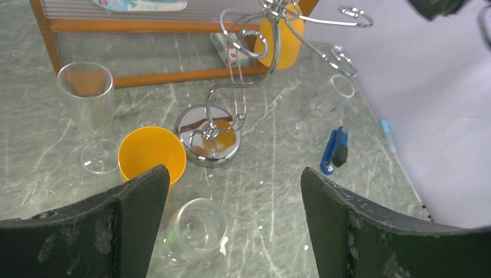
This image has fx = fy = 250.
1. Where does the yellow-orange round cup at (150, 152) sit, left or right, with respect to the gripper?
left
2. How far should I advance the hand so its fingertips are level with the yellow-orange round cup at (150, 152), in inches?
5.2
